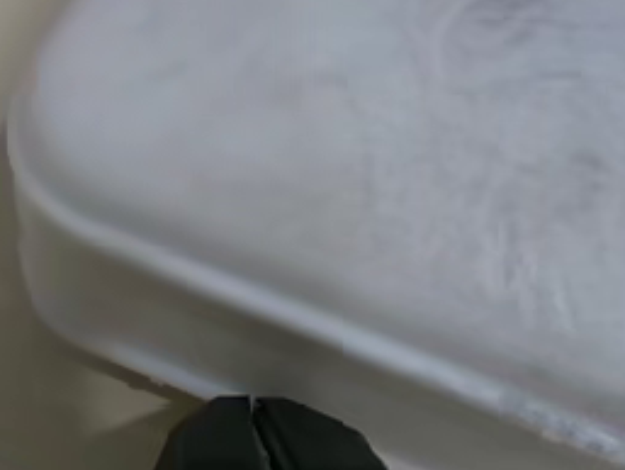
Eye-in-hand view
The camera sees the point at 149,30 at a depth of 9.7 centimetres.
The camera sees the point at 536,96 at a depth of 9.9 centimetres.
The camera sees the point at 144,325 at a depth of 9.5 centimetres.
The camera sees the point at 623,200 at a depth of 9.3 centimetres.
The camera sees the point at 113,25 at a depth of 9.7 centimetres.
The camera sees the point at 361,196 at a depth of 8.9 centimetres.
